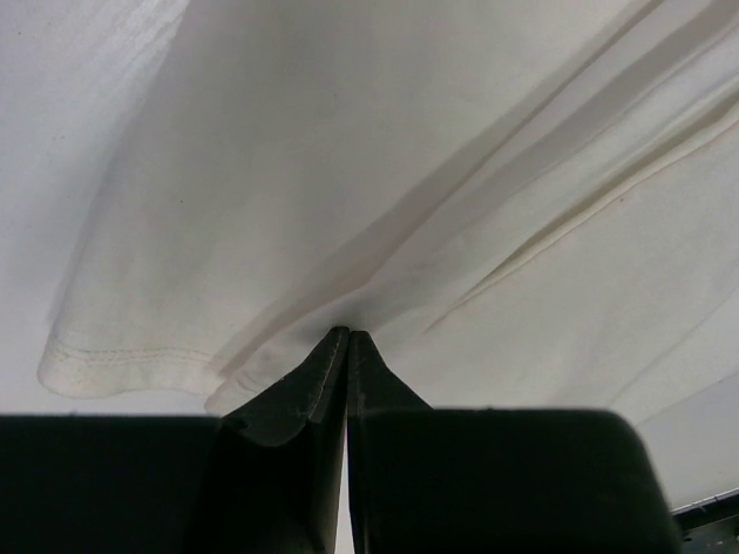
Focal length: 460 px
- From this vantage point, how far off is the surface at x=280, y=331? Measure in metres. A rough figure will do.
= 0.17
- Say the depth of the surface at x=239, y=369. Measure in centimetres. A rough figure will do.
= 18
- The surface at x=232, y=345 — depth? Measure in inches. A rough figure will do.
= 7
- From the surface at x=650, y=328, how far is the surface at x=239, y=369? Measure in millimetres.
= 171
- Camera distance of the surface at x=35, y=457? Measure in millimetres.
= 31
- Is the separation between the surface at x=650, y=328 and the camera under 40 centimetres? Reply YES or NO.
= YES
